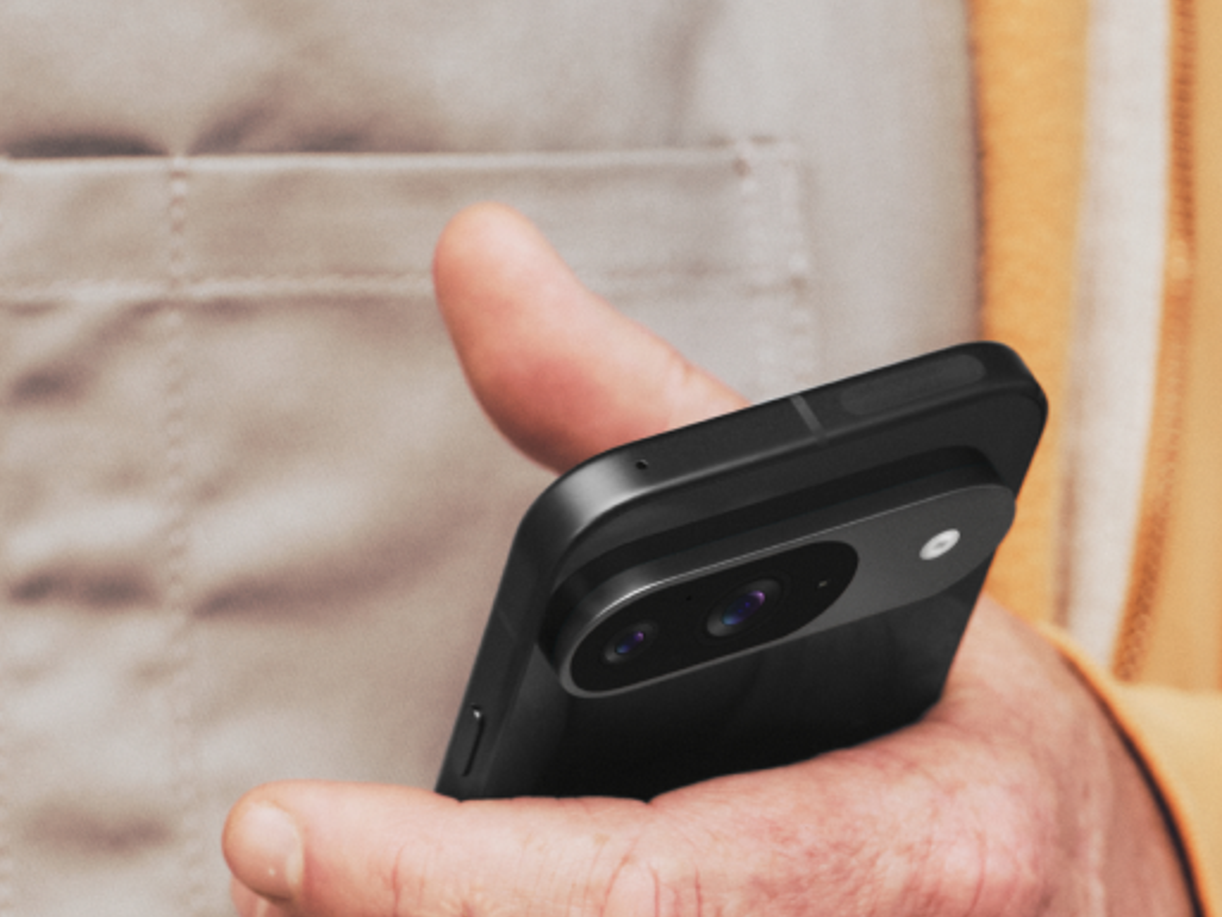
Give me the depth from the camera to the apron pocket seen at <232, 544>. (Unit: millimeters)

443 millimeters

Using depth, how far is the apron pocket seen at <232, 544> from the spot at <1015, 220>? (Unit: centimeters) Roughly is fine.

15 centimeters

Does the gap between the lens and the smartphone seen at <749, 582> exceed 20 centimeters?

Yes

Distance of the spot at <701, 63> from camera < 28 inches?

Yes

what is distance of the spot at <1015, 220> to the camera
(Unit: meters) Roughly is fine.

0.46 meters

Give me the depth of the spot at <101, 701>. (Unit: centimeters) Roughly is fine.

44 centimeters

